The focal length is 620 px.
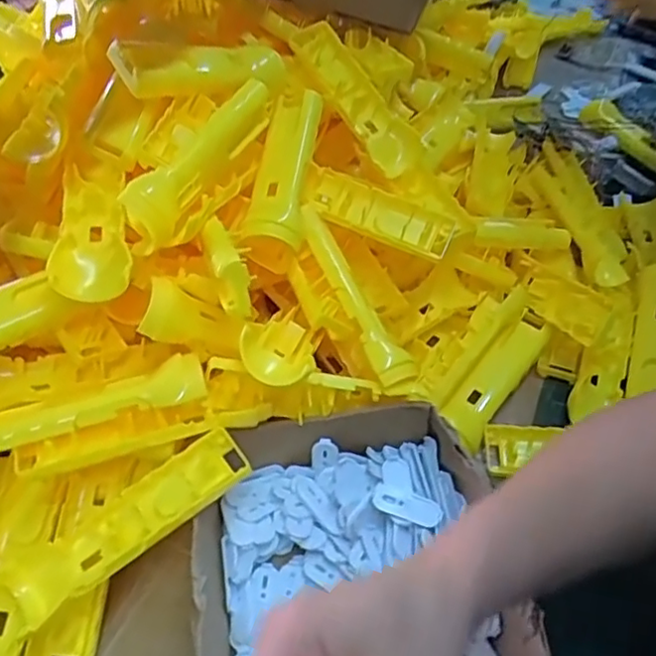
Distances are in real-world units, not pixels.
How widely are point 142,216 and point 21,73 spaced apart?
0.869 feet

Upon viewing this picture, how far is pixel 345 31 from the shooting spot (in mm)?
619

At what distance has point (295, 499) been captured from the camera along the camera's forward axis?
452 millimetres

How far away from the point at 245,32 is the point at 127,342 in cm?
32.2

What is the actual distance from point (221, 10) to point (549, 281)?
0.390 metres

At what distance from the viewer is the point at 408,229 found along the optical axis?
0.508 meters

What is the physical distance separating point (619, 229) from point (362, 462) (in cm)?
40.6

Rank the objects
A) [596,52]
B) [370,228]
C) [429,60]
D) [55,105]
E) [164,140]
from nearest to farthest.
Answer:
[55,105]
[164,140]
[370,228]
[429,60]
[596,52]

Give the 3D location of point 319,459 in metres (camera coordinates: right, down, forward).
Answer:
(-0.007, 0.099, 0.467)

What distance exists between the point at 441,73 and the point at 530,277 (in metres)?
0.389

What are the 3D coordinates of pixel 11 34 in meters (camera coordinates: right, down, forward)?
(-0.282, -0.261, 0.557)

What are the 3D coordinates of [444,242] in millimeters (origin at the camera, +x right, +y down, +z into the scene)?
(97, -71, 523)

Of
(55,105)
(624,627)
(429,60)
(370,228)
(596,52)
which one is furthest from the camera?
(596,52)

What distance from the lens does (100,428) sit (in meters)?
0.403

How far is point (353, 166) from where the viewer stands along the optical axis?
691 mm

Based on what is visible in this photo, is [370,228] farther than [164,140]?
Yes

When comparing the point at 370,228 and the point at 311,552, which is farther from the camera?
the point at 370,228

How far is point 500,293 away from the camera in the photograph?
24.14 inches

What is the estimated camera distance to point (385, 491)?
1.459 feet

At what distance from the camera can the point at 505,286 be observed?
60.3 cm

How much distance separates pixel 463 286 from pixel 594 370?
0.142 meters

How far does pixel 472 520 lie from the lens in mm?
289
